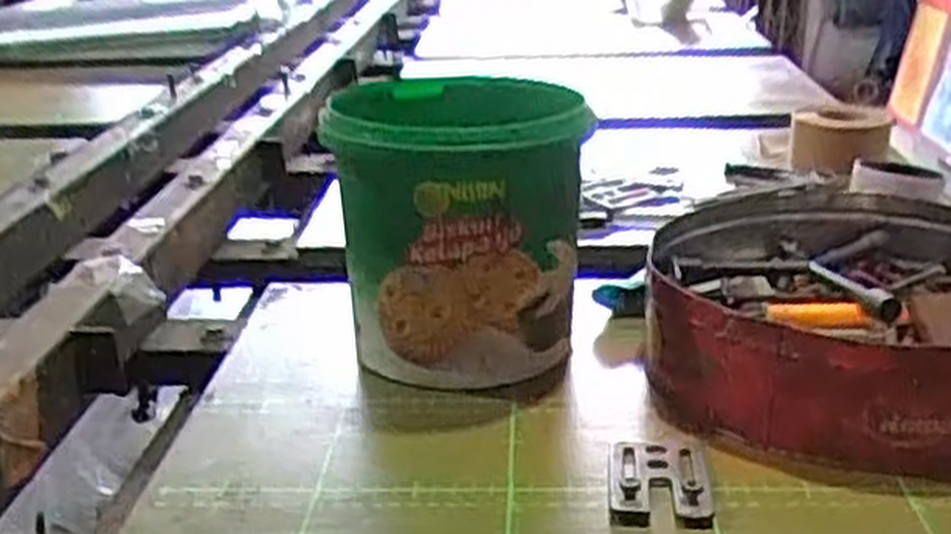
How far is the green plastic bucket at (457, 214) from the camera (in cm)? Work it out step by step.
Opposite edges: (455, 76), (455, 390)
Actual span ≈ 20.4 cm
Span in the image = 390 - 76 = 314 px
Focal length ≈ 1060 px
Depth = focal length * actual span / span in the image = 1060 * 20.4 / 314 = 68.9 cm
